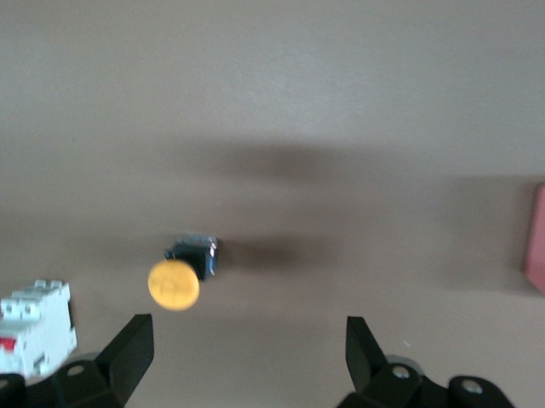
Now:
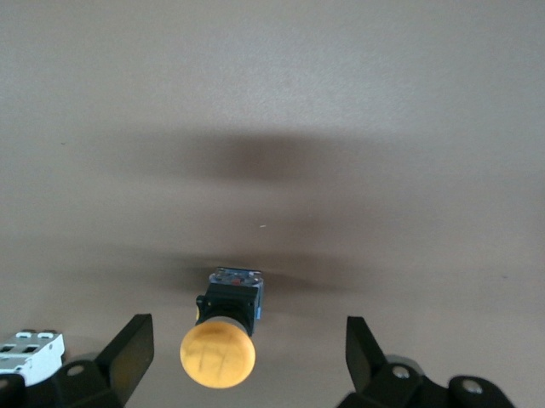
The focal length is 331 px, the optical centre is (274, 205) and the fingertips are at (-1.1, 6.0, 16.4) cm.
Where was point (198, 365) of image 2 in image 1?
[160, 290]
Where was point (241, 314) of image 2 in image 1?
[196, 264]
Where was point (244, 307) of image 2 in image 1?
[199, 259]
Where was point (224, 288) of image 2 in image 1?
[186, 246]
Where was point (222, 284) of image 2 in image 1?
[185, 244]
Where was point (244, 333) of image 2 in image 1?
[193, 273]
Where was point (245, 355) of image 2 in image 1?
[191, 284]
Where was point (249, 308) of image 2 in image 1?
[202, 260]
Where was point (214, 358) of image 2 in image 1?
[170, 285]
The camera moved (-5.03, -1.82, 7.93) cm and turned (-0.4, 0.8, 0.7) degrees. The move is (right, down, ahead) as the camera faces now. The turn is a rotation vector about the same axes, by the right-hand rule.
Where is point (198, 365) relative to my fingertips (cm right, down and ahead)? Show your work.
In image 1: (160, 290)
Lens distortion: small
Without the rotation = (160, 290) rotated by (0.4, -0.8, -0.7) degrees = (156, 289)
Disparity in y = 289 - 365 = -76 px
Pixels from centre = 289 - 205 = 84 px
Depth = (focal length * move down - pixels from centre * move ahead) / disparity = (331 * (-1.82) - 84 * 7.93) / (-76) = (-602.42 - 666.12) / (-76) = -1268.54 / (-76) = 16.7 cm
Right of the camera = (x - centre x) * depth / focal length = (198 - 274) * 16.7 / 331 = -3.8 cm
Down from the camera = (y - centre y) * depth / focal length = (365 - 205) * 16.7 / 331 = 8.1 cm
Offset = (right, down, depth) - fingertips = (-3.8, 8.1, 16.7) - (-1.1, 6.0, 16.4) = (-2.7, 2.1, 0.3) cm
Between the fingers? no
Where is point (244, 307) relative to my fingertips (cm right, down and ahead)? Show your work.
In image 1: (199, 259)
Lens distortion: small
Without the rotation = (199, 259) rotated by (0.4, -0.8, -0.7) degrees = (195, 258)
Disparity in x = 195 - 244 = -49 px
Pixels from centre = 195 - 274 = -79 px
Depth = (focal length * move right - pixels from centre * move ahead) / disparity = (331 * (-5.03) - (-79) * 7.93) / (-49) = (-1664.93 - (-626.47)) / (-49) = -1038.46 / (-49) = 21.2 cm
Right of the camera = (x - centre x) * depth / focal length = (244 - 274) * 21.2 / 331 = -1.9 cm
Down from the camera = (y - centre y) * depth / focal length = (307 - 205) * 21.2 / 331 = 6.5 cm
Offset = (right, down, depth) - fingertips = (-1.9, 6.5, 21.2) - (-1.1, 6.0, 16.4) = (-0.8, 0.5, 4.8) cm
Between the fingers? no
